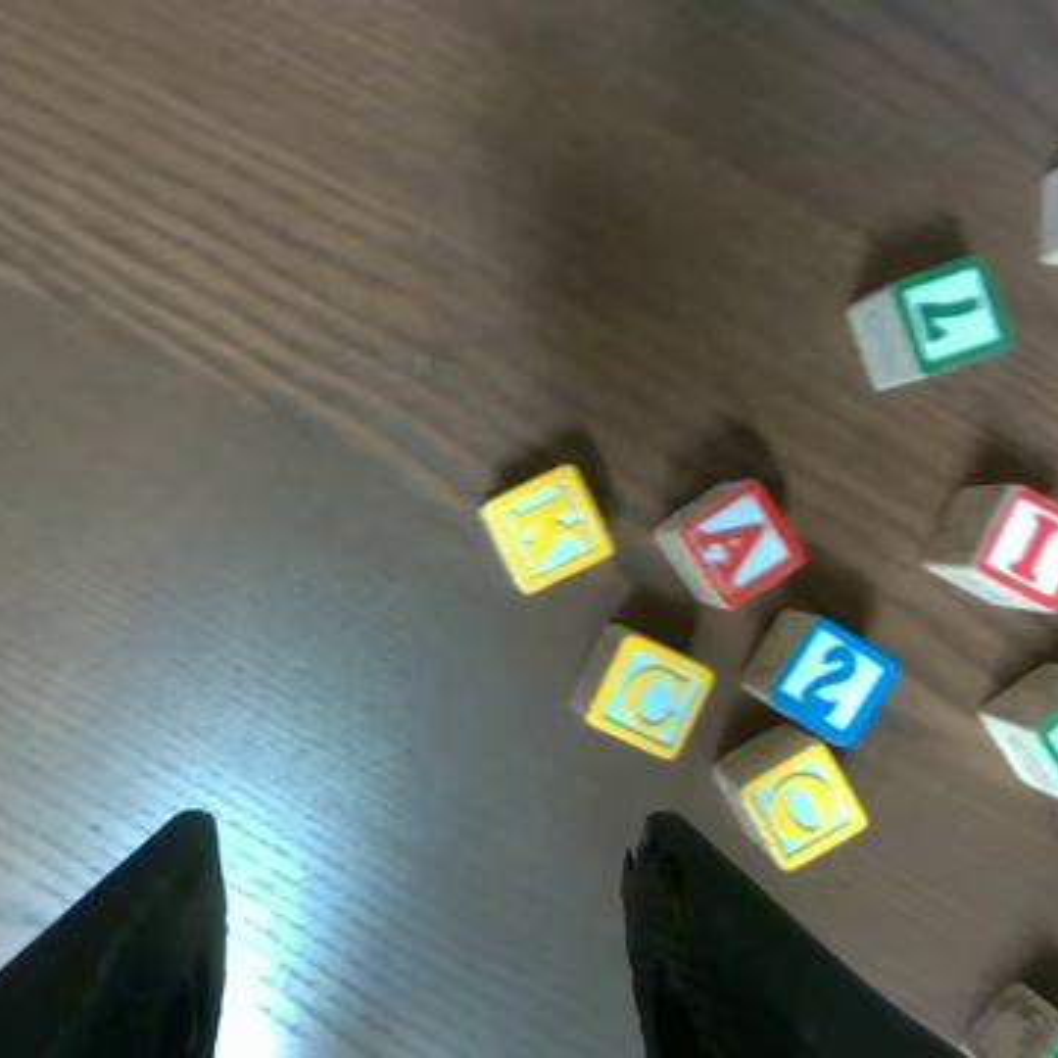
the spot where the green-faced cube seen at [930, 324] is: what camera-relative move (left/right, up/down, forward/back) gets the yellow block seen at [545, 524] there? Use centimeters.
right 12 cm, up 6 cm and back 0 cm
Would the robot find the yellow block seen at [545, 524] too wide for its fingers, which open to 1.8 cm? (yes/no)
yes
